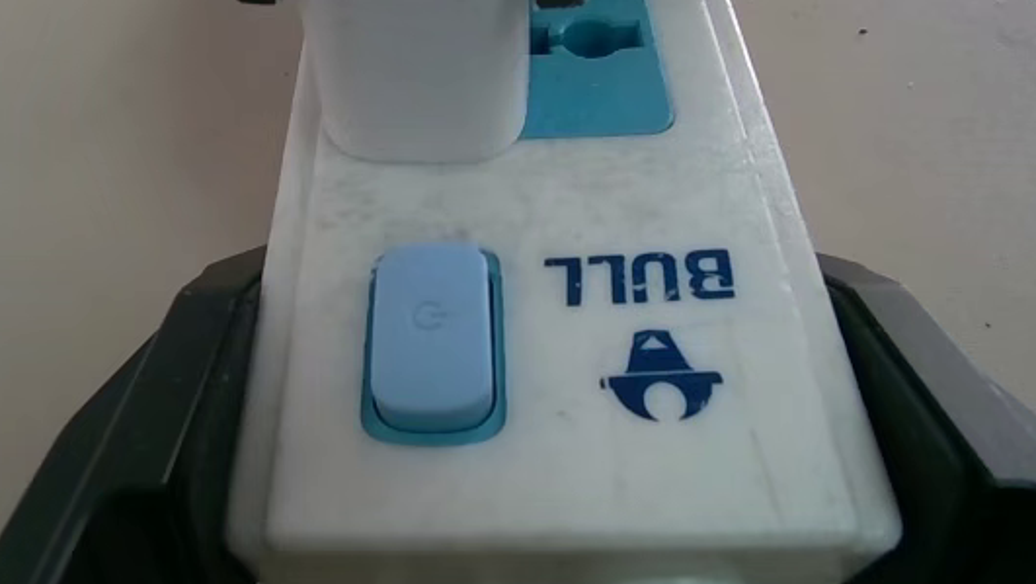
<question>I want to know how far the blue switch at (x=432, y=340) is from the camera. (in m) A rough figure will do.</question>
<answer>0.07</answer>
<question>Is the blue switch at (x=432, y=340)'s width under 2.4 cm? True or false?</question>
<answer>True</answer>
